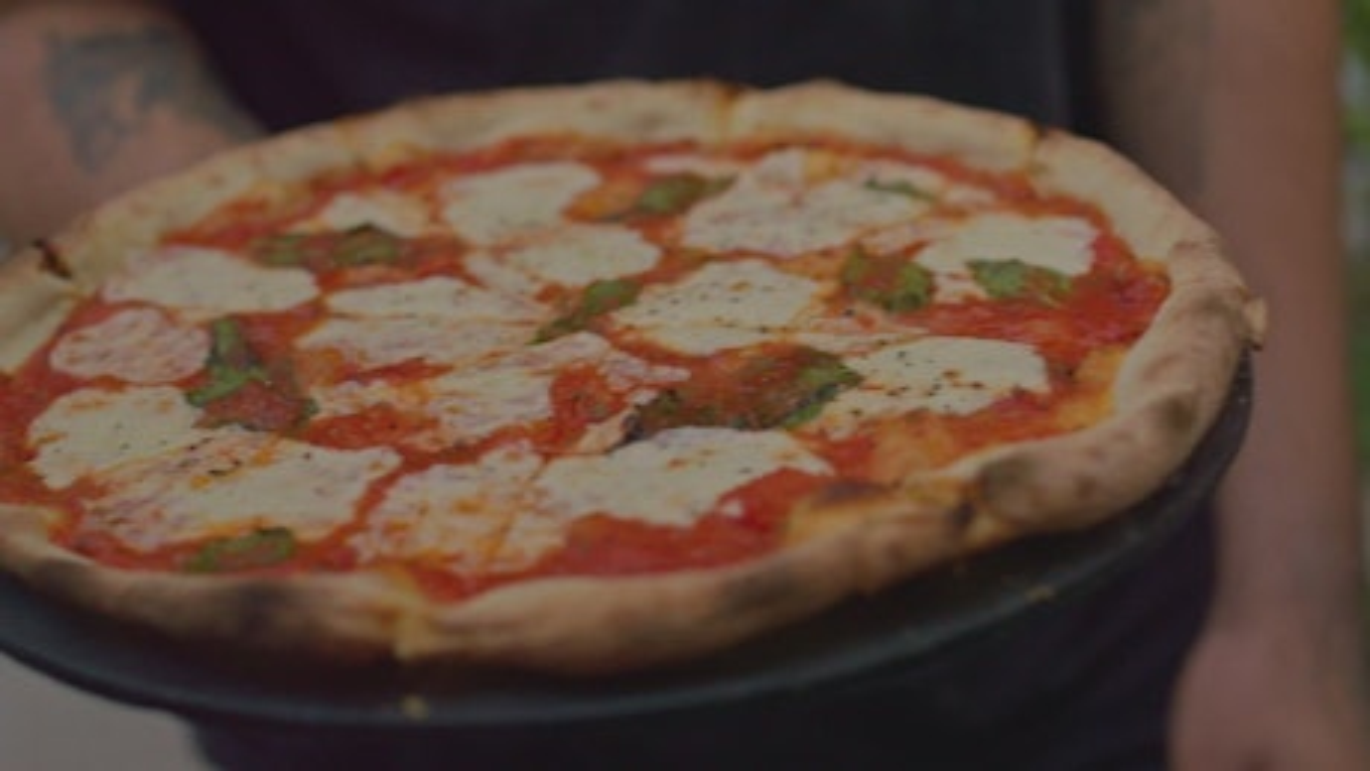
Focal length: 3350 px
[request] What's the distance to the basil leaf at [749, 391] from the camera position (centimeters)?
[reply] 81 cm
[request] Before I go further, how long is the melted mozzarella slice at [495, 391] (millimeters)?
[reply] 90 mm
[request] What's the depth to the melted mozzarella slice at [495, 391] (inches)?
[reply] 33 in
